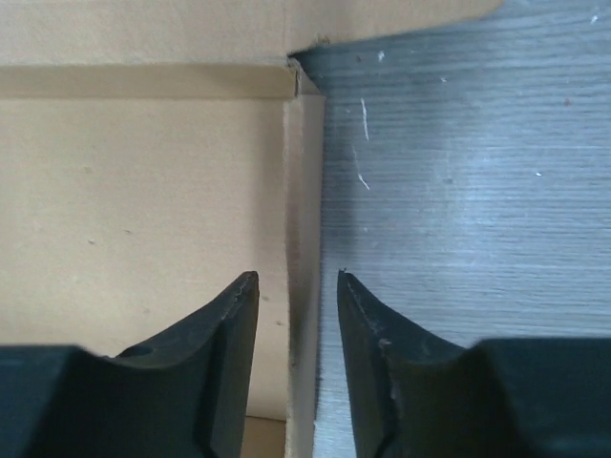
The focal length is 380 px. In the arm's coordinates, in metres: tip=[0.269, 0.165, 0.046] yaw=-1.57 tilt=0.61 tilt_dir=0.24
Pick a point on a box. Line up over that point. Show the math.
Box: pixel (162, 121)
Going straight down, the gripper lands at: (294, 278)
Offset right in the picture ≈ -0.065 m
Offset up in the picture ≈ 0.060 m
Picture right, in the arm's axes = (cos(yaw), sin(yaw)) = (cos(-1.57), sin(-1.57)) = (0.001, -1.000)
Picture up, in the arm's axes = (-sin(yaw), cos(yaw)) = (1.000, 0.001)
Move = offset right * picture right + offset up * picture up = -0.065 * (0.001, -1.000) + 0.060 * (1.000, 0.001) = (0.060, 0.065) m
Goal = tip + move = (0.269, 0.165) + (0.060, 0.065) = (0.329, 0.230) m
Distance to move = sqrt(0.060^2 + 0.065^2) = 0.088 m
Lined up before the move (within 0.02 m)? 0.088 >= 0.02, so no
